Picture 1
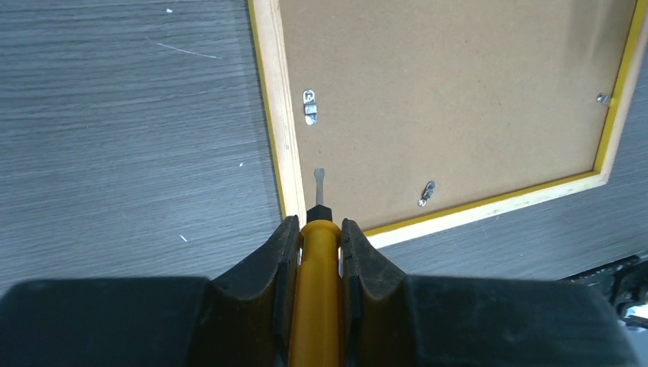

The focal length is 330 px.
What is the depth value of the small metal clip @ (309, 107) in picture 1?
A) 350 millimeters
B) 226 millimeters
B
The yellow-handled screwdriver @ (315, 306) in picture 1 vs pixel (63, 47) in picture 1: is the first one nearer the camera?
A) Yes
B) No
A
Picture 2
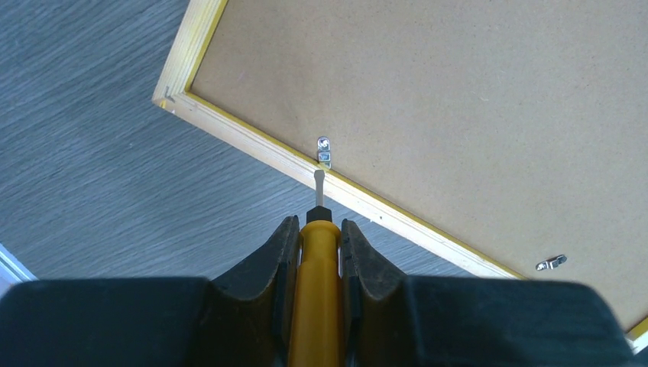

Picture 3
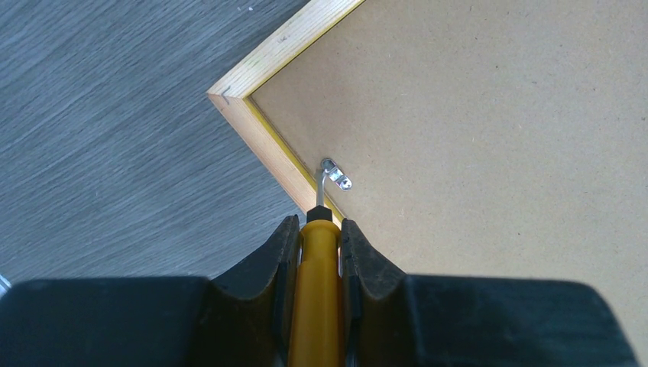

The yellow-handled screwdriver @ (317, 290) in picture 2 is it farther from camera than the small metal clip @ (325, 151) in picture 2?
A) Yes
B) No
B
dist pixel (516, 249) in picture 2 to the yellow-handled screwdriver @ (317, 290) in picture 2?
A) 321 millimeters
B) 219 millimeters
B
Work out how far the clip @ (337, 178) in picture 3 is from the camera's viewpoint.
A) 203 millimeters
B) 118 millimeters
A
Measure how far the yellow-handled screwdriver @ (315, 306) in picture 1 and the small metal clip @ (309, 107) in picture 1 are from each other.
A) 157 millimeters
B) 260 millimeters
A
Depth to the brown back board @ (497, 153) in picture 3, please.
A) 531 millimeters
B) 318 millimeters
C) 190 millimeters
C
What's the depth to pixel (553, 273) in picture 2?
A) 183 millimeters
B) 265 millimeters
B
